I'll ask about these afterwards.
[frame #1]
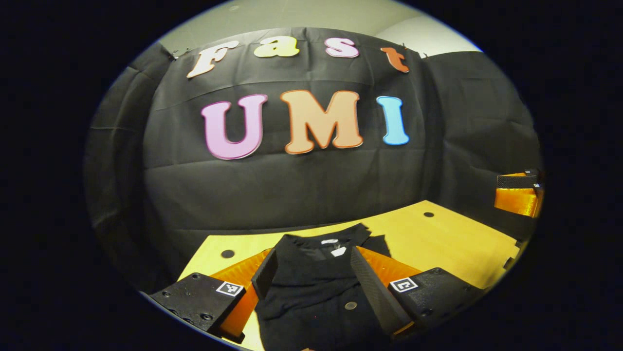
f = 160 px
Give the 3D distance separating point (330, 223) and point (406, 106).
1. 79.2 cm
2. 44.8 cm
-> 1
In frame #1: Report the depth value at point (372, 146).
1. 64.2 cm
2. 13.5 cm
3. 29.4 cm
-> 1
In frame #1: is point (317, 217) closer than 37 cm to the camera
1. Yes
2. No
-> 2
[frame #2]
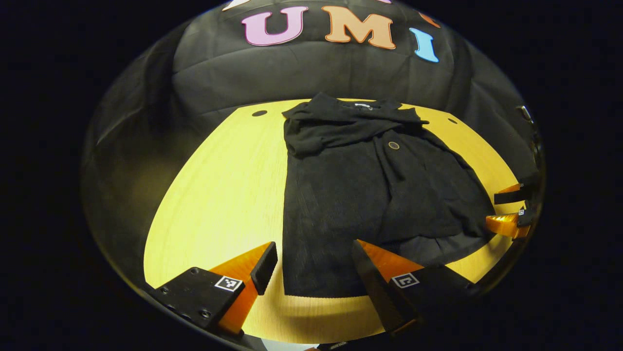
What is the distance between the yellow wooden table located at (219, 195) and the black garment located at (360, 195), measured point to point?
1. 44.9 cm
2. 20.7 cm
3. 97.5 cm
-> 2
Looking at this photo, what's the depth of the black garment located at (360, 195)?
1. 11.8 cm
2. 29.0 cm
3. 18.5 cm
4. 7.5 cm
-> 3
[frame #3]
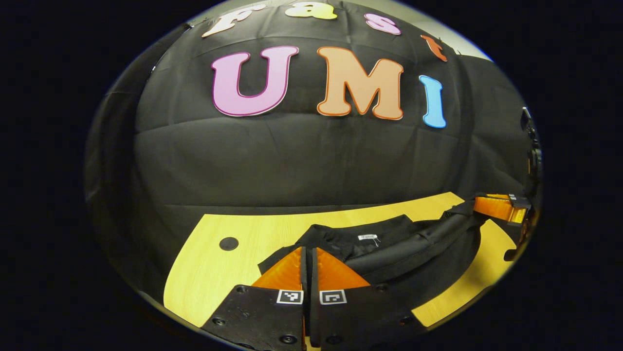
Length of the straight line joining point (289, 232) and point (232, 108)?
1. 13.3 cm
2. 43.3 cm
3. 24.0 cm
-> 2
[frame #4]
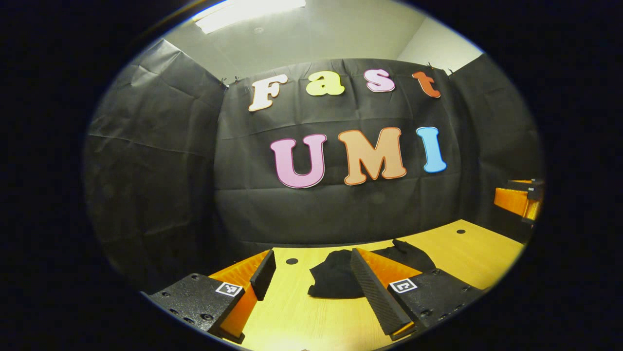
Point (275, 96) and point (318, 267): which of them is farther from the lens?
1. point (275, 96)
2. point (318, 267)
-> 1
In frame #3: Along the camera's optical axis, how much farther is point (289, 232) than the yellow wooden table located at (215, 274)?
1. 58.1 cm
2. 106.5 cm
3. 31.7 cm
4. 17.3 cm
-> 4
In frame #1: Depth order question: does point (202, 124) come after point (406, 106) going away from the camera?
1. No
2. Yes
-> 1
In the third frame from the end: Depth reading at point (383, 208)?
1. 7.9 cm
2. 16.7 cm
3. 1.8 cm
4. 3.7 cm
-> 2
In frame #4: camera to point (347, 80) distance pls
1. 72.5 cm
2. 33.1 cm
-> 1
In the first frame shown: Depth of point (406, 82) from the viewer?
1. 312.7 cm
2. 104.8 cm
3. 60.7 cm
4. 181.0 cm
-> 3
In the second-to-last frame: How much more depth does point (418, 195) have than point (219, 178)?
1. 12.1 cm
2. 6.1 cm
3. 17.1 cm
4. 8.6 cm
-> 3
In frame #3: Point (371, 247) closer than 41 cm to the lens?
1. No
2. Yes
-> 2
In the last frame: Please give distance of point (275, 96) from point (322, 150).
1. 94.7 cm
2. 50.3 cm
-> 2
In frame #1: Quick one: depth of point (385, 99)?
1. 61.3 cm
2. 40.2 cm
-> 1
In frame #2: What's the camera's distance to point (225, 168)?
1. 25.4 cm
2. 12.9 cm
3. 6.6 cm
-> 1
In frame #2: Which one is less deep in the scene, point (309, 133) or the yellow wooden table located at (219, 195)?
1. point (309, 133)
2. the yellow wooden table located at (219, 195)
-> 2
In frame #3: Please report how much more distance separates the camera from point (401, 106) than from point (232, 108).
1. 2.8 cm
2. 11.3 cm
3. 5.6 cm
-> 3
